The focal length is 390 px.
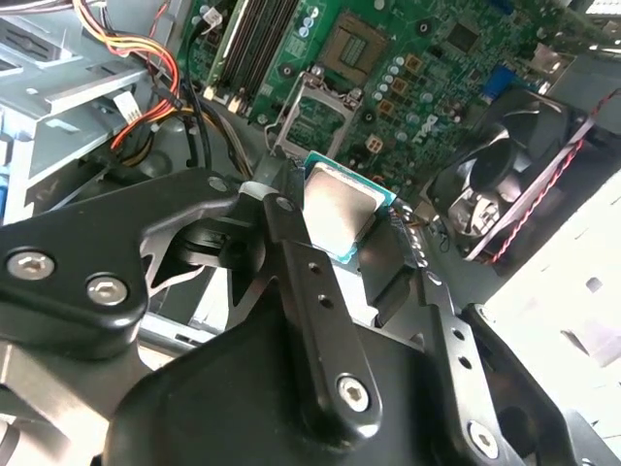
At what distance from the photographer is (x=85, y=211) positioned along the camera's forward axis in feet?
0.252

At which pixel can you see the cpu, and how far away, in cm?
[340,208], 15.0 cm

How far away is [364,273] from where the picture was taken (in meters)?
0.147

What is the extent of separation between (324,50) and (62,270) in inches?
10.74

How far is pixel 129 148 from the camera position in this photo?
1.114 ft

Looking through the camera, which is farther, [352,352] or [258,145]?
[258,145]

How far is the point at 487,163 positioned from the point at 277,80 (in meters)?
0.170

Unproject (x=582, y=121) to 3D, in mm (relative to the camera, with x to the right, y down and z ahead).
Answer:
(126, -50, 176)

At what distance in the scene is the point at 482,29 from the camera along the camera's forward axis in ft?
0.923

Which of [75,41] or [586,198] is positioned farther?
[75,41]

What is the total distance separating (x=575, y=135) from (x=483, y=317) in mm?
118

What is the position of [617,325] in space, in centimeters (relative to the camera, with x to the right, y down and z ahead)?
(23.2, 7.2, 28.7)

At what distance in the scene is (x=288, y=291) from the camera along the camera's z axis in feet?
0.266

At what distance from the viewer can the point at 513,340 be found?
0.110m

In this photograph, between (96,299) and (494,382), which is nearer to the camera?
(96,299)

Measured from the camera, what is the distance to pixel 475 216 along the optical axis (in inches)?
9.32

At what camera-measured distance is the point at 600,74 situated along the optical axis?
228 mm

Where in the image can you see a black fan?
[495,165]

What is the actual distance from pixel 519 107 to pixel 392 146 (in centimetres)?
10.8
